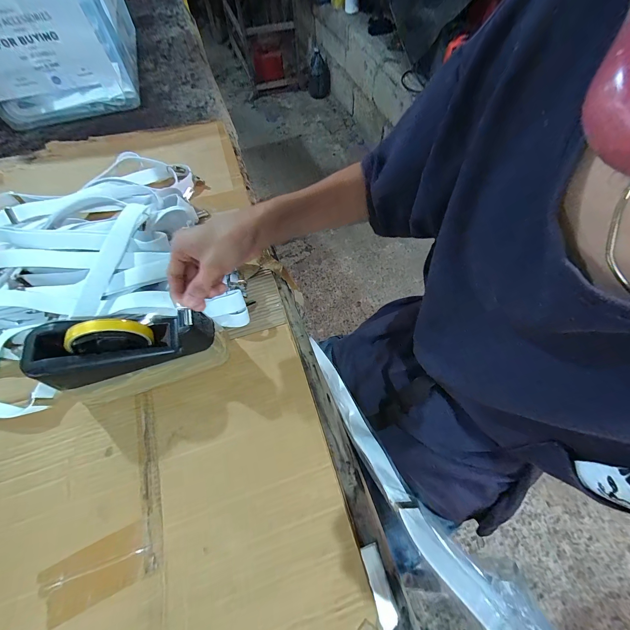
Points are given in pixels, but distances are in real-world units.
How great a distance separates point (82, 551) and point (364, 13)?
261.9 cm

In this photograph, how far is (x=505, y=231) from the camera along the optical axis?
0.692 feet

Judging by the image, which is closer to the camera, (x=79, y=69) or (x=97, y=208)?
(x=97, y=208)

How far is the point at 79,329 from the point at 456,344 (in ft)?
1.344

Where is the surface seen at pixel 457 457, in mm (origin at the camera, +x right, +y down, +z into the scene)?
(183, 184, 362)

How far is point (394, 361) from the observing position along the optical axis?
1.336ft

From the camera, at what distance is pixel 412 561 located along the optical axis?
41.7 centimetres

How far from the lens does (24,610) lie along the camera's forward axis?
291mm

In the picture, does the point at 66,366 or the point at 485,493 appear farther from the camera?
the point at 485,493

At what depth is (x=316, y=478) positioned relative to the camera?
0.344 meters

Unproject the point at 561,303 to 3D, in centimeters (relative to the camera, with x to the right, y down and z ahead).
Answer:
(16.8, -0.8, 19.1)

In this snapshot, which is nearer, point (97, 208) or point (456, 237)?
point (456, 237)

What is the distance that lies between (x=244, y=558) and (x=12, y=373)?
1.354 feet

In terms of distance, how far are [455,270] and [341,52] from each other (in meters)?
2.417

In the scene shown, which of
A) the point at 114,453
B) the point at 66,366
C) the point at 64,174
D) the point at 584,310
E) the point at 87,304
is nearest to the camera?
the point at 584,310

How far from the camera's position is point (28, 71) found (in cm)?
60.2

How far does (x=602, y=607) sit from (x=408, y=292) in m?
1.192

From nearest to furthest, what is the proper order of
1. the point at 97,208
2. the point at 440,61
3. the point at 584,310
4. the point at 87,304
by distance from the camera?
the point at 584,310, the point at 87,304, the point at 97,208, the point at 440,61

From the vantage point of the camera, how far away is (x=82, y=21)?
58.8 centimetres

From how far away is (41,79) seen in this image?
621mm

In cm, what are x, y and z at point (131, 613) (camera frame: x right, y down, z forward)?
(-18.8, 30.7, 28.8)

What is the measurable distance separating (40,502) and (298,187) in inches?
75.77

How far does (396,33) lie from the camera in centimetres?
162.3
